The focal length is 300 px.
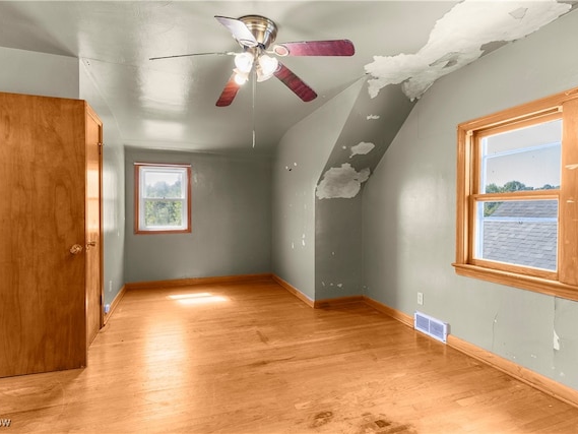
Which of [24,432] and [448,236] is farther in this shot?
[448,236]

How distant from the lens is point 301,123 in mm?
4133

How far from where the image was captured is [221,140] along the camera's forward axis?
4.60 m

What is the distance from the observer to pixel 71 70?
90.6 inches

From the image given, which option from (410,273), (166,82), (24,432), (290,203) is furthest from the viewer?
(290,203)

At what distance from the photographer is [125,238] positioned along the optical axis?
15.4ft

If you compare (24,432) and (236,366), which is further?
(236,366)

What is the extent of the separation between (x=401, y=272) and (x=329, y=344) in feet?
3.99

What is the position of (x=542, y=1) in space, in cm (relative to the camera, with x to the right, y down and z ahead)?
(150, -128, 180)

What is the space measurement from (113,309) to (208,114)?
2.71 m

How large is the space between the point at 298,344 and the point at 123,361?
150cm

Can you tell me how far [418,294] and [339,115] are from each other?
208cm

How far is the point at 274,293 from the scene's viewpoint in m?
4.56

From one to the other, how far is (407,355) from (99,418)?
2.30 metres

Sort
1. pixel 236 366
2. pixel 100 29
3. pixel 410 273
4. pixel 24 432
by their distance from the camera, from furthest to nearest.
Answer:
pixel 410 273 > pixel 236 366 > pixel 100 29 > pixel 24 432

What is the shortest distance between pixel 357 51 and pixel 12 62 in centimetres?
262

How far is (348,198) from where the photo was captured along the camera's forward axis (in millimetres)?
3990

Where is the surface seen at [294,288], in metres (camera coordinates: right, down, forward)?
(0.07, 1.08, 4.49)

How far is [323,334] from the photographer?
2.97m

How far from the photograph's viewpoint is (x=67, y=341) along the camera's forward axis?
221 cm

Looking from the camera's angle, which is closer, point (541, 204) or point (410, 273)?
point (541, 204)

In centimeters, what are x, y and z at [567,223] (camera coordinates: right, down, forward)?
(181, 4, 198)

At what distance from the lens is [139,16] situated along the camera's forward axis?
1813 millimetres
